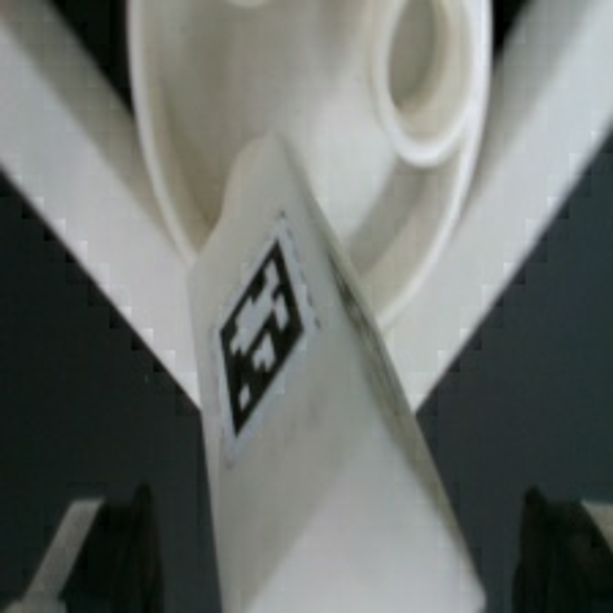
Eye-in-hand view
Input: Is the spot at pixel [294, 354] or is the spot at pixel [398, 184] the farther one from the camera?
Output: spot at pixel [398, 184]
Input: Is the spot at pixel [466, 50] or is the spot at pixel [324, 540] the farther one from the camera?
Output: spot at pixel [466, 50]
Input: Is the spot at pixel [529, 195] or is the spot at pixel [307, 381] the farther one from the camera?
Output: spot at pixel [529, 195]
Input: Measure the straight-line distance from the spot at pixel [398, 184] to the spot at pixel [439, 28]. (Unit: cm) Leave out the unit.
Output: 3.1
Input: Let me check the distance from the spot at pixel [294, 354] to the spot at pixel [324, 540]. (Unit: cm) Leave out the unit.
Output: 2.2
